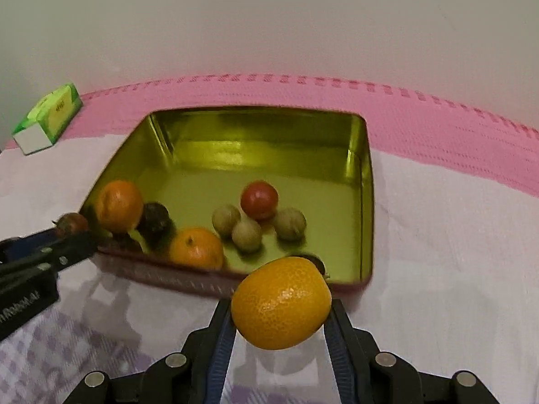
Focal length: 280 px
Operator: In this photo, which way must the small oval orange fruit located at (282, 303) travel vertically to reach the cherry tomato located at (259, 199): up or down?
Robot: up
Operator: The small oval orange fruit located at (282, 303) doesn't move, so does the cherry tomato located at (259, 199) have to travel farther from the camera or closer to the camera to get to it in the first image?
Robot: closer
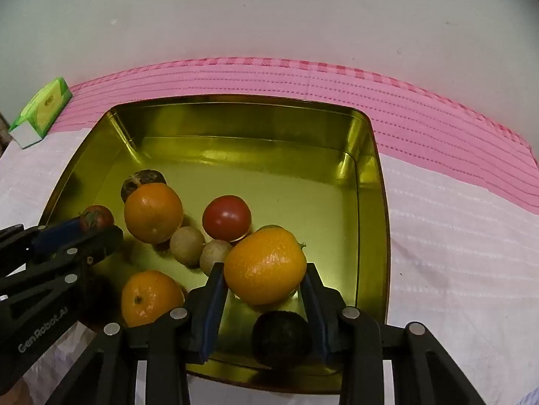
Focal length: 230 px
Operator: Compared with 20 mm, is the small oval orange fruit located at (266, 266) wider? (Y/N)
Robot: Y.
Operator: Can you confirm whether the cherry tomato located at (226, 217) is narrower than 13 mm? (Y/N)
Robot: N.
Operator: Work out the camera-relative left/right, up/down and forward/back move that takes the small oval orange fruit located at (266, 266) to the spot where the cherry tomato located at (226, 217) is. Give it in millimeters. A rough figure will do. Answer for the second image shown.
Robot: 23 left, 20 up, 38 forward
